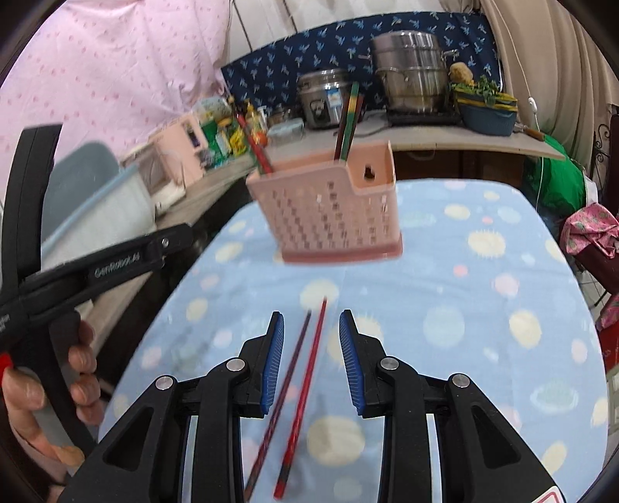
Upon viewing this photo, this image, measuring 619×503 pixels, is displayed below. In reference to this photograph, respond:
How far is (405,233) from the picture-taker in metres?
0.351

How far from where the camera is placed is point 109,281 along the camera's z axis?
0.284 ft

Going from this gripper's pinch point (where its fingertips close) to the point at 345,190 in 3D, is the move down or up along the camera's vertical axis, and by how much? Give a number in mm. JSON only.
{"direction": "up", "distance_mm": 117}

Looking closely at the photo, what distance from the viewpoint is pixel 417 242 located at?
329mm

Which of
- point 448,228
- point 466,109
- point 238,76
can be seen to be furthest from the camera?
point 238,76

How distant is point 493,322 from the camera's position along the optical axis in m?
0.200

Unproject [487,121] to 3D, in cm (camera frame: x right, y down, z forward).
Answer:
(56.0, -44.1, 50.9)

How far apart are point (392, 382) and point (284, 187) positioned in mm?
260

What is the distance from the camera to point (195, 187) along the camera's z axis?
2.285 feet

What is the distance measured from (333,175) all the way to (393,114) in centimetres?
70.9

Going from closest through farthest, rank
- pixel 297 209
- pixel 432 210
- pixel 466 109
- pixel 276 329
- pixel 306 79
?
1. pixel 276 329
2. pixel 297 209
3. pixel 432 210
4. pixel 466 109
5. pixel 306 79

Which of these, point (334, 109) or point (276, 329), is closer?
point (276, 329)

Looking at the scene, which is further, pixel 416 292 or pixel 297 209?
pixel 297 209

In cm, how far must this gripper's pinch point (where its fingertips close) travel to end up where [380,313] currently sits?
15.7

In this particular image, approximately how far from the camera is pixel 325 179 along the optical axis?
265 millimetres

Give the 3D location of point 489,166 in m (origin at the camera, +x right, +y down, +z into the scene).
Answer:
(0.617, -0.322, 0.614)

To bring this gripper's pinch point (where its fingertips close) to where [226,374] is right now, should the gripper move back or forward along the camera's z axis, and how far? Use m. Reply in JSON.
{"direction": "back", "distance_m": 0.059}

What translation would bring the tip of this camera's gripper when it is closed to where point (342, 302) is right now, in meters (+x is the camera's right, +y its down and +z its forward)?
(0.037, 0.016, 0.163)

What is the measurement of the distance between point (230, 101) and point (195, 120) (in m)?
0.468

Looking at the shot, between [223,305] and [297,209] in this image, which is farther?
[223,305]

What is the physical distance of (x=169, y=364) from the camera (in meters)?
0.286

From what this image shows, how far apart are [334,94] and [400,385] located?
994 mm

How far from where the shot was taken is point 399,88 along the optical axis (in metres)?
0.636

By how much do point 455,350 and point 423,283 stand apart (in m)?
0.097

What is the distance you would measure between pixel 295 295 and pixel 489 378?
0.858 ft

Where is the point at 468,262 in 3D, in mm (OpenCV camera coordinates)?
(210, 4, 270)

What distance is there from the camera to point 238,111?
104.7 cm
